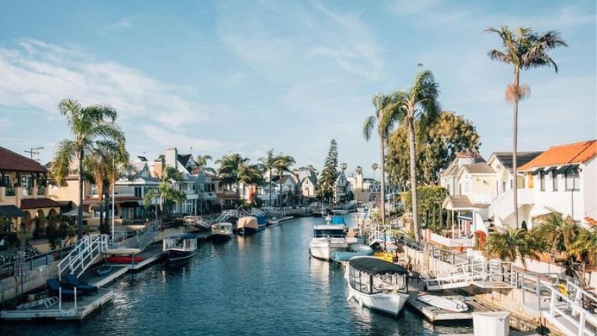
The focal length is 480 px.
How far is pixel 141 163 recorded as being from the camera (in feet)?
261

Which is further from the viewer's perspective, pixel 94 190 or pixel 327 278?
pixel 94 190

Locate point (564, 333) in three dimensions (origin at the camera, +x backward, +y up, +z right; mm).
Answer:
(-18906, -6475, 10422)

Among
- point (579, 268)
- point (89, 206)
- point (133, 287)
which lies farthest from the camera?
point (89, 206)

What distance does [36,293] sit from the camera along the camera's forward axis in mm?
30234

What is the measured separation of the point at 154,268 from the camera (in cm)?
4509

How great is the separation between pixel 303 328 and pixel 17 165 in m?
31.4

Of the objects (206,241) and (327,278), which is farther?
(206,241)

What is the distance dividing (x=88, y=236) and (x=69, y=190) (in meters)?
31.5

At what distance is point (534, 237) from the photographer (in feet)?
87.9

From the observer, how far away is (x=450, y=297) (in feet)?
92.5

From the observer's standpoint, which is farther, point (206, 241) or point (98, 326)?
point (206, 241)

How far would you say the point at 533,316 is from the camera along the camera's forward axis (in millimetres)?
22562

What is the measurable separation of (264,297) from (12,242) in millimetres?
19759

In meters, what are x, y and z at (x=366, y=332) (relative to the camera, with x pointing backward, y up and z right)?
(-25.11, -8.56, 3.55)

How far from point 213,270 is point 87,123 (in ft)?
55.2

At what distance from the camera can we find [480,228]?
4247 centimetres

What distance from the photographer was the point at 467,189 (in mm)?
50594

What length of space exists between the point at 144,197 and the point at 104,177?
946 inches

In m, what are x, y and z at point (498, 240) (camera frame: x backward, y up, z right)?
(-26.83, -4.04, 11.10)

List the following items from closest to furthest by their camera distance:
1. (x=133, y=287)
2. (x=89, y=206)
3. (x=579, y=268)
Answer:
(x=579, y=268)
(x=133, y=287)
(x=89, y=206)

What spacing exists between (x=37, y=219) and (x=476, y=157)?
49139 millimetres

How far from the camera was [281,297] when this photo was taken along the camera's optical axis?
109ft
